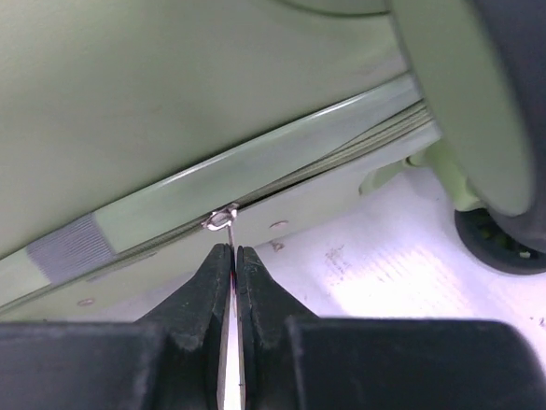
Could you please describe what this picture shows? Two dark gripper fingers are close to a small, shiny piece on the edge of a pale green object, with a dark round part over a bright white surface at the right.
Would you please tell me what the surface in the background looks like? It is a bright, whitish surface with a few small marks on it.
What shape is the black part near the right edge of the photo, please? Round, like a disc or wheel
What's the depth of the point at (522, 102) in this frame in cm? 5 cm
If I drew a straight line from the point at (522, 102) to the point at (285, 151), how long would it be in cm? 8 cm
